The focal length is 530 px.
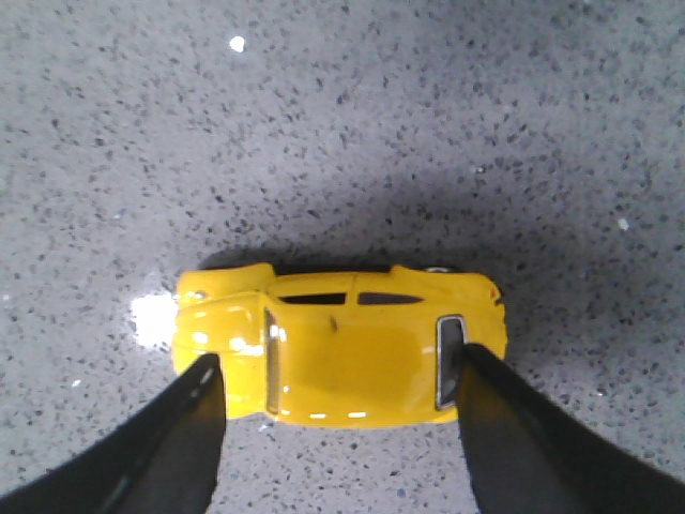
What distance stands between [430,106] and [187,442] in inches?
4.95

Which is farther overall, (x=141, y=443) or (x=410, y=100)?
(x=410, y=100)

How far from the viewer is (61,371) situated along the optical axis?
7.38 inches

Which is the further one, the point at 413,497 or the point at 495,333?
the point at 413,497

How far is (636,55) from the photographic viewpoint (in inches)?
6.50

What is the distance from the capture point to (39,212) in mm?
183

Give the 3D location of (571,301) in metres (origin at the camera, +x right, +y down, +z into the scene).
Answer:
(0.076, 0.019, 0.174)

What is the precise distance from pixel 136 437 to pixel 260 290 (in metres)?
0.077

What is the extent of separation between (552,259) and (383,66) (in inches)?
3.28

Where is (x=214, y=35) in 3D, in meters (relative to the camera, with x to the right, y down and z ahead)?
(-0.041, -0.068, 0.173)

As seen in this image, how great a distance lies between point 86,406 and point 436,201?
0.142 metres

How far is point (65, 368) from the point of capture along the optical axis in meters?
0.187

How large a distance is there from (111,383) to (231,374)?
2.42 inches

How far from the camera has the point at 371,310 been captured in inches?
5.70

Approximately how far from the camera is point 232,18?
0.173 m

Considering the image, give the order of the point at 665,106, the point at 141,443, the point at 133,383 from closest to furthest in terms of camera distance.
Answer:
1. the point at 141,443
2. the point at 665,106
3. the point at 133,383

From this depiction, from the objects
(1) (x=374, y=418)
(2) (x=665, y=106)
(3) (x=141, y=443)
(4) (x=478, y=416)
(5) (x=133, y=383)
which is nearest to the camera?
(3) (x=141, y=443)

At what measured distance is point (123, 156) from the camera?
0.179 metres

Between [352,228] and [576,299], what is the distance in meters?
0.077

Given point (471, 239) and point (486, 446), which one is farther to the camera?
point (471, 239)

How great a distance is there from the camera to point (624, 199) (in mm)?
169

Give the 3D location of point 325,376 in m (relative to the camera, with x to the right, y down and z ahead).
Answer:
(-0.004, 0.036, 0.144)

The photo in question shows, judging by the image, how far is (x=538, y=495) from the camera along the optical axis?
74 millimetres
